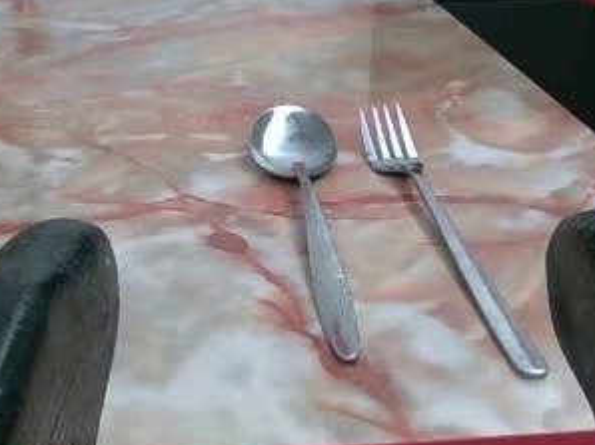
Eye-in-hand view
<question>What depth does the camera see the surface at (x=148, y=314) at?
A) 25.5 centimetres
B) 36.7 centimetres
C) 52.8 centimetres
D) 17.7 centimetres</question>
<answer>A</answer>
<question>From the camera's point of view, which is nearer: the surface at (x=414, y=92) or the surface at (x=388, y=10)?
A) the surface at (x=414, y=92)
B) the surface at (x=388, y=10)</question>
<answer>A</answer>
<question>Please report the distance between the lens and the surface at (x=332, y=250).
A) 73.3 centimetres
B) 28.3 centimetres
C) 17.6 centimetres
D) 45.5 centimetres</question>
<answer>B</answer>
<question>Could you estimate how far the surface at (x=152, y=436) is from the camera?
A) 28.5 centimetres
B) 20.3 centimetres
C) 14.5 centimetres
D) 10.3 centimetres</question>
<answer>B</answer>
